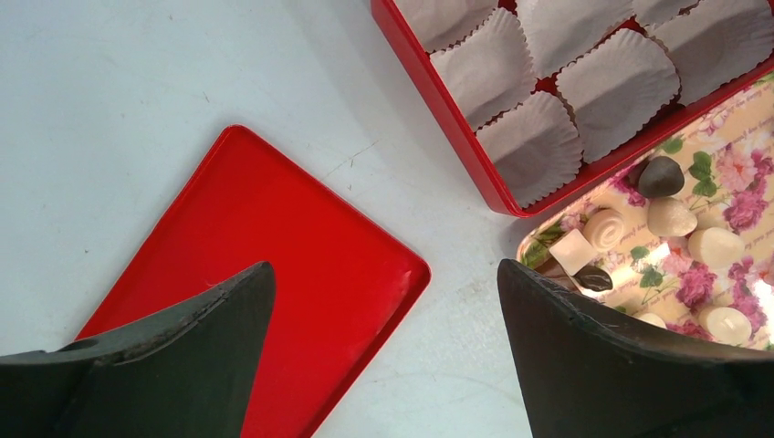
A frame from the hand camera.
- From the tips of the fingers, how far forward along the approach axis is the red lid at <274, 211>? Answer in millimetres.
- 126mm.
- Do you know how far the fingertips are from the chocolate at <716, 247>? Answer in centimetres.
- 29.0cm.
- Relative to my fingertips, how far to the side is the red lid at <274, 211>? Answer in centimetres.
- Left by 9.0cm.
